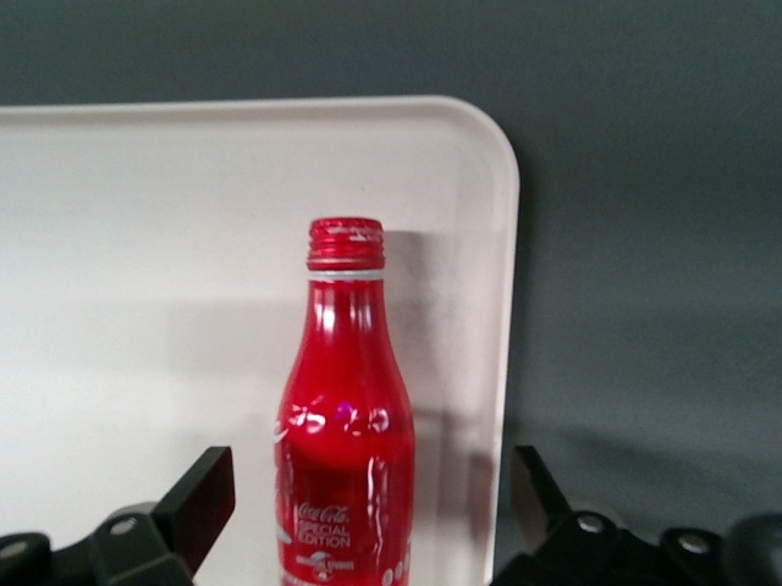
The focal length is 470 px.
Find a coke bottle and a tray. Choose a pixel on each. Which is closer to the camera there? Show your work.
Coke bottle: at (343, 434), depth ≈ 15.4 cm
Tray: at (155, 220), depth ≈ 22.0 cm
Compare the depths: 15.4 < 22.0
Closer to the camera: coke bottle
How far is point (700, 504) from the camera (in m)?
0.180
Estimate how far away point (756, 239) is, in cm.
17.5
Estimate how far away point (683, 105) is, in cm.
17.9
